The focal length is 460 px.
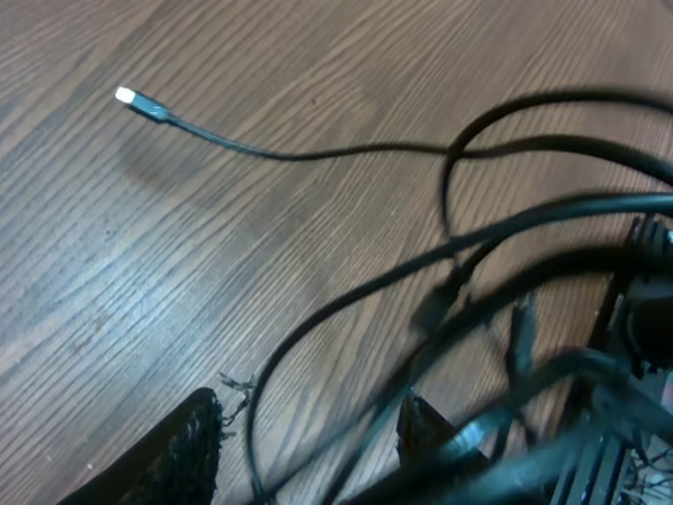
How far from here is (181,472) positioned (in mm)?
70

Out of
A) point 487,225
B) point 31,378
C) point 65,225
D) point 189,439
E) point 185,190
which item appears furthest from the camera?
point 487,225

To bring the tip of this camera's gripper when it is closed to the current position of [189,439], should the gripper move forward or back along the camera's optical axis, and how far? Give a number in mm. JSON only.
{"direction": "back", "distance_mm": 22}

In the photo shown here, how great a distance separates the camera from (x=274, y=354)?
1.053ft

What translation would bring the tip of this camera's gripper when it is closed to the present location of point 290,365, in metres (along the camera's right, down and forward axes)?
(-0.027, 0.046, 0.228)

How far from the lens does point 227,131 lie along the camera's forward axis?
0.36 meters

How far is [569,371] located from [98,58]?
472mm

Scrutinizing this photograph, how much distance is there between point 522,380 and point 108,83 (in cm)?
41.1

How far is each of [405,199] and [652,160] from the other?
368 millimetres

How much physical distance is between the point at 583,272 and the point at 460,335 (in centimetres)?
17.0

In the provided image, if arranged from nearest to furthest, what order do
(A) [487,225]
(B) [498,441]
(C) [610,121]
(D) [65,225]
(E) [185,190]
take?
(D) [65,225]
(E) [185,190]
(B) [498,441]
(A) [487,225]
(C) [610,121]

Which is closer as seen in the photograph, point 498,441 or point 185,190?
point 185,190

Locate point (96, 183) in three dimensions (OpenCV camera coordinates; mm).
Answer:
(-166, -48, 306)

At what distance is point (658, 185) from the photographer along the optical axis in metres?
0.56

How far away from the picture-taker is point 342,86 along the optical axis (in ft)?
1.36

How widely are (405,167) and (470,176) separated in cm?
7.2

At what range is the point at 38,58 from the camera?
31.4 cm

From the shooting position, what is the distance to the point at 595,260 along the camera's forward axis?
0.48 m

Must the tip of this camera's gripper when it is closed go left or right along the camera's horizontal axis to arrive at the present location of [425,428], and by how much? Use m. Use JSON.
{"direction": "right", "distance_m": 0.020}

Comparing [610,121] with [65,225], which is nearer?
[65,225]

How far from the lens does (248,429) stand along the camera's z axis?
30.0 centimetres

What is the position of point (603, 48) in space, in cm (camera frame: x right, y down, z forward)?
(34.5, -26.4, 60.3)

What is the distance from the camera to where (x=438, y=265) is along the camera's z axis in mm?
399

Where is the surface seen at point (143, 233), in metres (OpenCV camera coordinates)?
(-0.134, -0.013, 0.309)

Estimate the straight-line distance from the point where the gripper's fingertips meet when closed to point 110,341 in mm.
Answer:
233

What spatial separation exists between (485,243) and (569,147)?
185 mm
